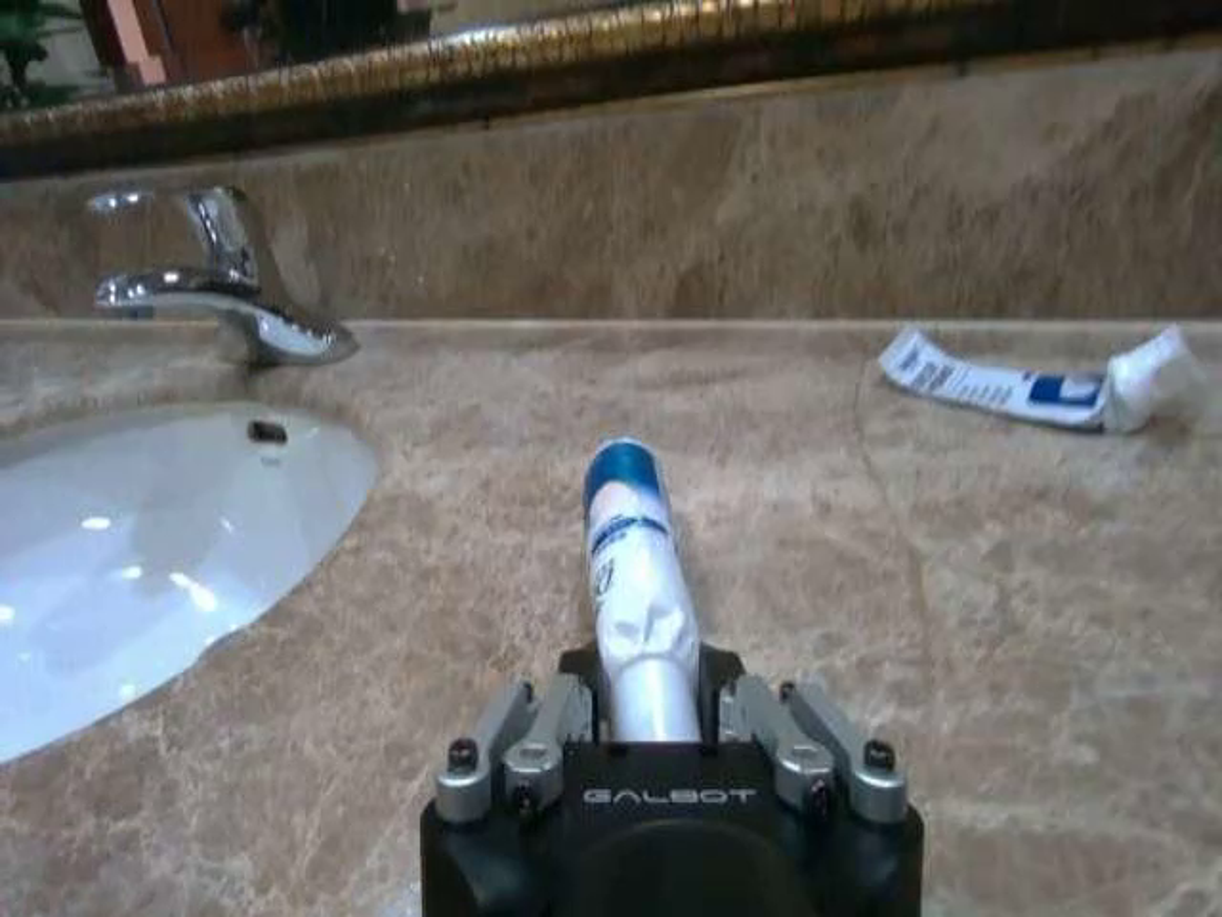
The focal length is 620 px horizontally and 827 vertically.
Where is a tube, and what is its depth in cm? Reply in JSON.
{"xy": [632, 562], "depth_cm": 21.9}
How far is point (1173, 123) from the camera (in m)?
0.367
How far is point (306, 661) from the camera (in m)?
0.265
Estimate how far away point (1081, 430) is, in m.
0.325
